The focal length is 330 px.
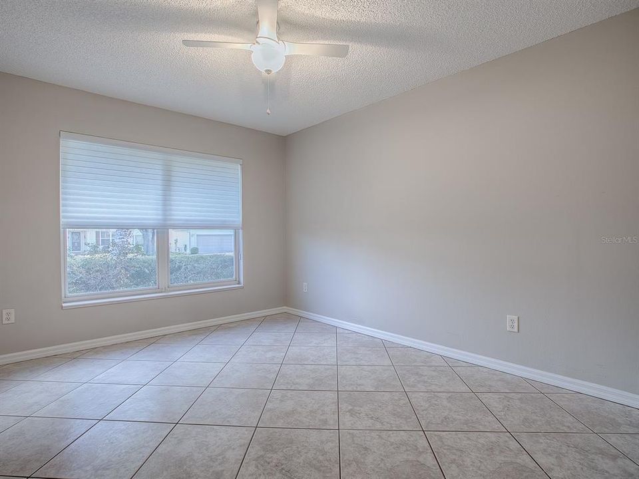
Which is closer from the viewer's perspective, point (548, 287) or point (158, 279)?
point (548, 287)

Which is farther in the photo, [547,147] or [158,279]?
[158,279]

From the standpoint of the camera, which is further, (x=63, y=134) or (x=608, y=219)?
(x=63, y=134)

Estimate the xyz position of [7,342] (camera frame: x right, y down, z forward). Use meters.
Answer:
(-2.65, 0.88, 2.83)

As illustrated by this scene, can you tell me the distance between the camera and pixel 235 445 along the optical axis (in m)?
1.74

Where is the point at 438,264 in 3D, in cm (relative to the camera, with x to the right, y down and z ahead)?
(109, 23, 305)

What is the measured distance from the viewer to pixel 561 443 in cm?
174

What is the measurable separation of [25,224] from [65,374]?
1355 millimetres

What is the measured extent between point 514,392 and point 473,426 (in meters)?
0.62

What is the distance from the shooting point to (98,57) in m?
2.59

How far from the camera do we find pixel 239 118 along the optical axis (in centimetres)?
401

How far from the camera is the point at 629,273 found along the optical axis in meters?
2.10

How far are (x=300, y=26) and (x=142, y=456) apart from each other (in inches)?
107

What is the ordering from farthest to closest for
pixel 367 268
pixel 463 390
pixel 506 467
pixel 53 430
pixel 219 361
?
pixel 367 268
pixel 219 361
pixel 463 390
pixel 53 430
pixel 506 467

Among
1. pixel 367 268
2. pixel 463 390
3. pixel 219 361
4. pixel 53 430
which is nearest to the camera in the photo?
pixel 53 430

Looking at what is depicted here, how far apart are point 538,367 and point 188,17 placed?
3.45 m

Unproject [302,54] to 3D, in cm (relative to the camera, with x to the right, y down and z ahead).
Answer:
(-12, -134, 241)

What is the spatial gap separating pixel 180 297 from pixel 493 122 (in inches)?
141

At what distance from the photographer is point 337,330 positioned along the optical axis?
150 inches

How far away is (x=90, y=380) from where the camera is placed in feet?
8.15

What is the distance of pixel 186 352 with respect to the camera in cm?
309

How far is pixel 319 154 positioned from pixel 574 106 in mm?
2623

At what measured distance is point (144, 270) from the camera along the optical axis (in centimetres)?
371
